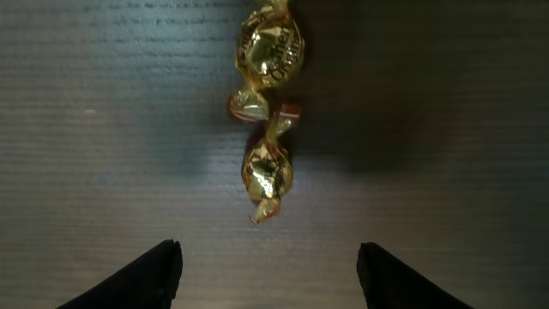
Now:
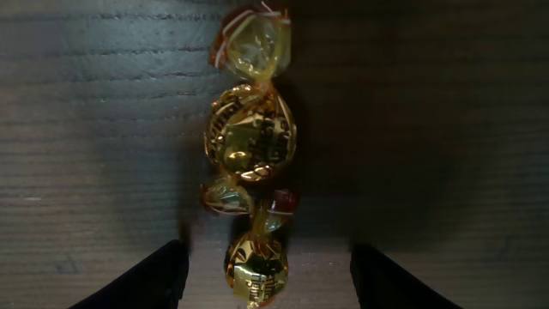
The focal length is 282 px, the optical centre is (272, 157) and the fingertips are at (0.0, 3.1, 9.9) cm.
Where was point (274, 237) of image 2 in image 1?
[282, 146]
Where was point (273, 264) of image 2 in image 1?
[281, 162]
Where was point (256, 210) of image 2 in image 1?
[270, 116]
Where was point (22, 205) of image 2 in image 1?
[81, 117]
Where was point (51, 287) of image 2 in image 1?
[92, 199]
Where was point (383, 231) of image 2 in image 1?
[370, 151]
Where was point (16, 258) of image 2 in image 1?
[69, 169]
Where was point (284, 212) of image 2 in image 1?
[292, 114]
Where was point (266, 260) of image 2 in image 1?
[276, 159]
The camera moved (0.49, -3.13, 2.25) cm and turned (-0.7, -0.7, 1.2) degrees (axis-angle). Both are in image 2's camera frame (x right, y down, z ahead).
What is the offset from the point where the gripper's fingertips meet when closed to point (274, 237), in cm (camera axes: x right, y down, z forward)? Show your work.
Same point in image 1: (282, 146)
Lens distortion: small
With the camera's turn undone = (282, 146) rotated by (0.7, 0.7, -1.2) degrees = (285, 142)
Shift in y = 142 - 237 = -95 px
Pixels from centre = 142 - 157 = -15 px
Depth = (focal length * move down - pixels from centre * move ahead) / shift = (282 * (-3.13) - (-15) * 2.25) / (-95) = (-882.66 - (-33.75)) / (-95) = -848.91 / (-95) = 8.9 cm
Right of the camera = (x - centre x) * depth / focal length = (274 - 272) * 8.9 / 282 = 0.1 cm
Down from the camera = (y - centre y) * depth / focal length = (237 - 157) * 8.9 / 282 = 2.5 cm
From the fingertips = (right, down, depth) - fingertips = (0.1, 2.5, 8.9) - (0.0, 3.1, 9.9) = (0.1, -0.6, -1.0) cm
Would the fingertips close on that exact spot? yes
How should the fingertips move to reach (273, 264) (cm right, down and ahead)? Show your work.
Same point in image 1: (281, 162)
Lens distortion: small
With the camera's turn undone = (281, 162) rotated by (0.7, 0.7, -1.2) degrees = (285, 158)
Shift in y = 158 - 264 = -106 px
Pixels from centre = 158 - 157 = 1 px
Depth = (focal length * move down - pixels from centre * move ahead) / shift = (282 * (-3.13) - 1 * 2.25) / (-106) = (-882.66 - 2.25) / (-106) = -884.91 / (-106) = 8.3 cm
Right of the camera = (x - centre x) * depth / focal length = (273 - 272) * 8.3 / 282 = 0.0 cm
Down from the camera = (y - centre y) * depth / focal length = (264 - 157) * 8.3 / 282 = 3.1 cm
From the fingertips = (right, down, depth) - fingertips = (0.0, 3.1, 8.3) - (0.0, 3.1, 9.9) = (0.0, 0.0, -1.6) cm
Would the fingertips close on that exact spot? yes
